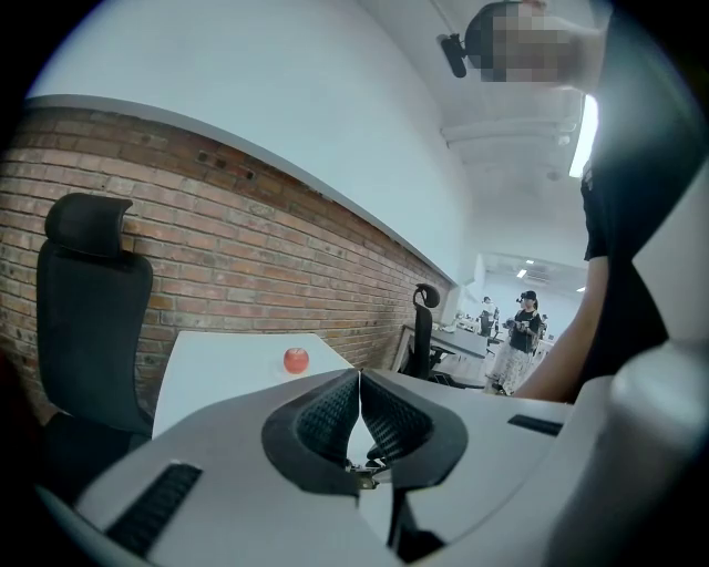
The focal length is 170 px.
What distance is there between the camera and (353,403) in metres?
0.093

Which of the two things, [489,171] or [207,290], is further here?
[489,171]

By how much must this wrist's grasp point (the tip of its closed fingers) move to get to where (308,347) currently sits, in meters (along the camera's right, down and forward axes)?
(-0.219, 0.220, 0.577)

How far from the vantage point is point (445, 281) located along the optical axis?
2495mm

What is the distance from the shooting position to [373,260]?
3.719ft

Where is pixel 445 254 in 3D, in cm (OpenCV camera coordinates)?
(103.4, -35.5, 180.5)

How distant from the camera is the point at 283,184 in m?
0.617

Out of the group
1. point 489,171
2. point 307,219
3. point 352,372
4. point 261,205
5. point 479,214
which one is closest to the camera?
point 352,372

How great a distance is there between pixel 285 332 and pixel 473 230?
10.857 feet

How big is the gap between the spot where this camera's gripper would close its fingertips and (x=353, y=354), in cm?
117.4

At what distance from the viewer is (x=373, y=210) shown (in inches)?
33.03

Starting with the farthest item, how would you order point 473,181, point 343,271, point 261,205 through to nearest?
point 473,181
point 343,271
point 261,205

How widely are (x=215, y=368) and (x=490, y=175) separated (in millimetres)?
3505

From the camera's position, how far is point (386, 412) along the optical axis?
0.076m

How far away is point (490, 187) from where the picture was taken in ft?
7.182

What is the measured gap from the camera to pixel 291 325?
2.579ft

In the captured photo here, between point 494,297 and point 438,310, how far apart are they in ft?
10.007

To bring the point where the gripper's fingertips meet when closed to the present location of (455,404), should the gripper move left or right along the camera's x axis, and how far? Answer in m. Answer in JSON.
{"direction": "right", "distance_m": 0.037}

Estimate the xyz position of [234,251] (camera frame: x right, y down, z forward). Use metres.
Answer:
(-0.469, -0.125, 0.550)

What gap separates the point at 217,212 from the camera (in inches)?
18.72

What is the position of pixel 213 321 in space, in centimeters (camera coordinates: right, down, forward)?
(-56.3, 14.6, 52.9)

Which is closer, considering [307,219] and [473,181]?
[307,219]

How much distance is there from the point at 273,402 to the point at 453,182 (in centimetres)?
240.7

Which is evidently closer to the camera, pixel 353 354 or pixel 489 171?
pixel 353 354

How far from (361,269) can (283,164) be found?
723mm

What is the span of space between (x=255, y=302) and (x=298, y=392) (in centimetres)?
69.6

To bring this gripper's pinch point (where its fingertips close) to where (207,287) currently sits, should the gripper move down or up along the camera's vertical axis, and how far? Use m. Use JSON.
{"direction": "up", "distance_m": 0.043}
